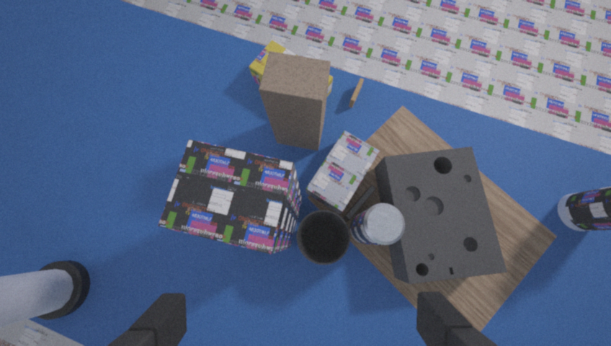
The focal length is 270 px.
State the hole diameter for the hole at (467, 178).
Roughly 0.5 inches.
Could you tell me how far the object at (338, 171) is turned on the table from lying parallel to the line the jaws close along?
Roughly 57 deg.
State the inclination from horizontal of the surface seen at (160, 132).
Roughly 0 deg.
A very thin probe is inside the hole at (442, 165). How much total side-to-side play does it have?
Roughly 1.1 inches.
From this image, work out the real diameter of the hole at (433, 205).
Roughly 1.2 inches.
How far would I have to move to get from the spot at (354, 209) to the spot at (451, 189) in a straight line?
Roughly 5.9 inches.
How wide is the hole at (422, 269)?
Roughly 0.7 inches.
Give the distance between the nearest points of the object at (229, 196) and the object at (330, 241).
Roughly 0.4 inches.
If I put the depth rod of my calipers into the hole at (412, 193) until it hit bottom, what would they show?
Roughly 0.3 inches.
